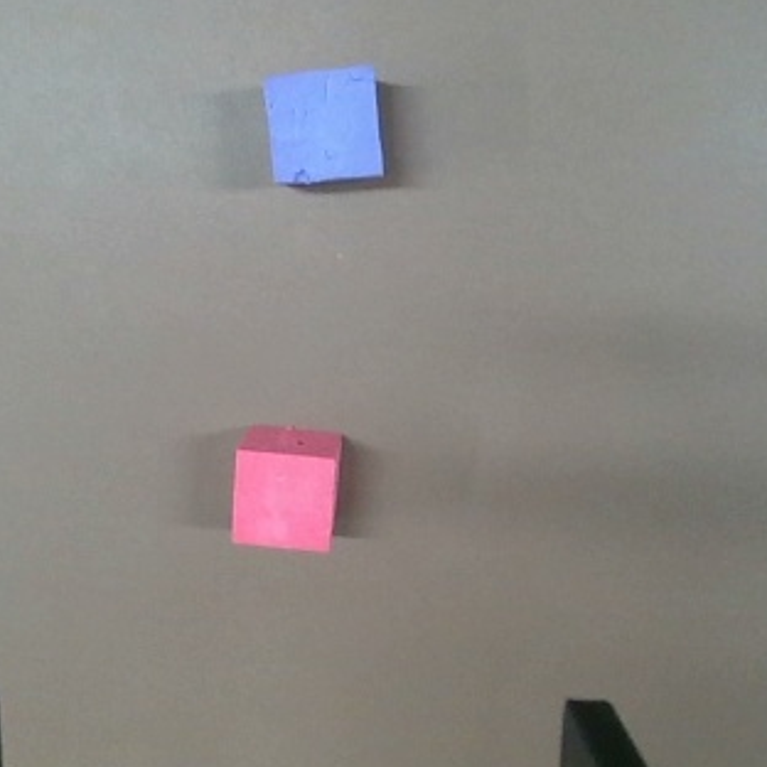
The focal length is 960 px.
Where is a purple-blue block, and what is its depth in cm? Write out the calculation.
Pixel: (325, 138)
Edge pixels: (320, 69), (328, 180)
Size in the image = sqrt((328 - 320)**2 + (180 - 69)**2) = 111 px
Actual size ~ 5.9 cm
Depth = focal length * actual size / size in the image = 960 * 5.9 / 111 = 51.0 cm
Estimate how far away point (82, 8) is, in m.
0.575
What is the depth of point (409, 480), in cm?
62.6
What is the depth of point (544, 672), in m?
0.648
